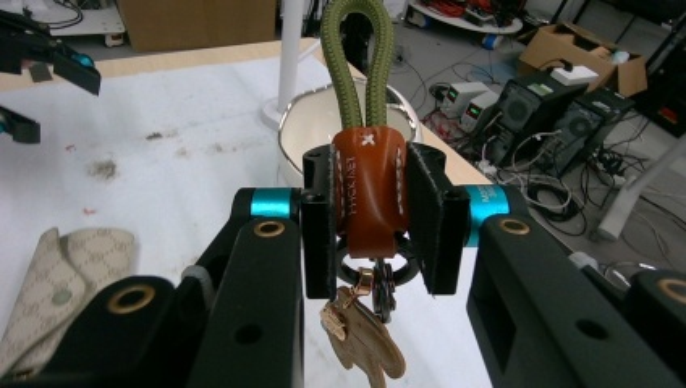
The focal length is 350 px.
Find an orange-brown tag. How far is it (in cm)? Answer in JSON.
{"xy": [369, 147], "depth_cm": 10.8}
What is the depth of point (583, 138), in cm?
143.2
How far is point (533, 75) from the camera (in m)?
1.488
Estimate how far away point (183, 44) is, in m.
1.830
